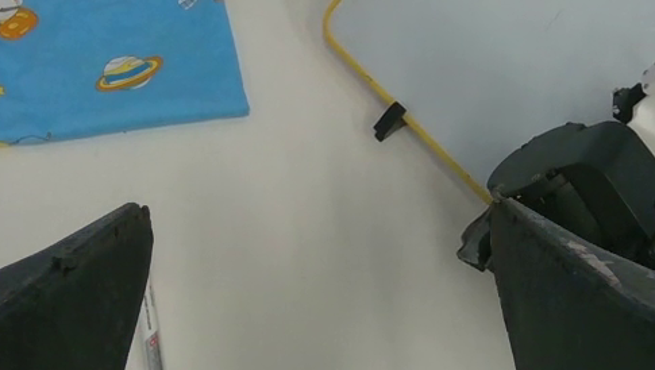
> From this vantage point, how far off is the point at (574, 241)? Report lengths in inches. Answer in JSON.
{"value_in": 4.5}
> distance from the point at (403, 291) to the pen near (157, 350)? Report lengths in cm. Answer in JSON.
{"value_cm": 18.7}
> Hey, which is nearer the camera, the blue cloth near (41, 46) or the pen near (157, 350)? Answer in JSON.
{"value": "pen"}
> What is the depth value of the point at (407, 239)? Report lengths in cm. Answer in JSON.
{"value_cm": 48.3}
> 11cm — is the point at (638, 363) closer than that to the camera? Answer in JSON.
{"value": true}
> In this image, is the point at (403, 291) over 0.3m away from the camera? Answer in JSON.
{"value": true}
